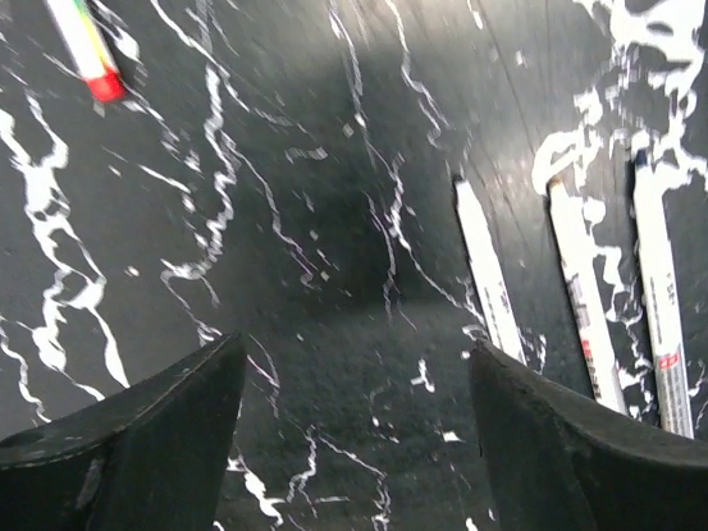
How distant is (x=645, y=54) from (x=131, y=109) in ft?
0.557

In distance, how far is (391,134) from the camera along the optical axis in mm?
172

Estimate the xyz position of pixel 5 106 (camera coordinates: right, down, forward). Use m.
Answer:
(-0.121, -0.055, 0.176)

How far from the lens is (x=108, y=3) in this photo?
16.2 centimetres

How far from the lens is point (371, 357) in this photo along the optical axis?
207 millimetres

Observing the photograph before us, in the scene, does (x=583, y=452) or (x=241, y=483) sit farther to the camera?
(x=241, y=483)

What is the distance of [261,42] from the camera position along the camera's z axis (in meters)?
0.163

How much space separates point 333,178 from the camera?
17.9 centimetres

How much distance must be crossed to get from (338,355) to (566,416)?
0.130m

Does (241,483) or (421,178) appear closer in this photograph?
(421,178)

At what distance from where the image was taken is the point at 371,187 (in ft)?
0.588

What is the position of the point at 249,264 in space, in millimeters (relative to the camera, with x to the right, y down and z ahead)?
(-40, 0, 194)

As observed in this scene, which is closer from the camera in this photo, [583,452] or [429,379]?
[583,452]

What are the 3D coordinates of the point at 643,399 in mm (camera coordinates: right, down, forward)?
(122, 57, 207)

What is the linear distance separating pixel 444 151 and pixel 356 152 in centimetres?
3.0

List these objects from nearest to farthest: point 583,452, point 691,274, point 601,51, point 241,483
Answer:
1. point 583,452
2. point 601,51
3. point 691,274
4. point 241,483

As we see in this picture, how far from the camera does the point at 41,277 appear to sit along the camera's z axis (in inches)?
7.92

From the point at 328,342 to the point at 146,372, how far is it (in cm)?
8.2

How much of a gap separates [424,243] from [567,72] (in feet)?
0.240

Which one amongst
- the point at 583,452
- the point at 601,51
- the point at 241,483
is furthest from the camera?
the point at 241,483

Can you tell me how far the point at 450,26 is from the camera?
6.23 inches

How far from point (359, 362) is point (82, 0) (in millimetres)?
158

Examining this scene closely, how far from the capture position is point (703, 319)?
0.191 metres
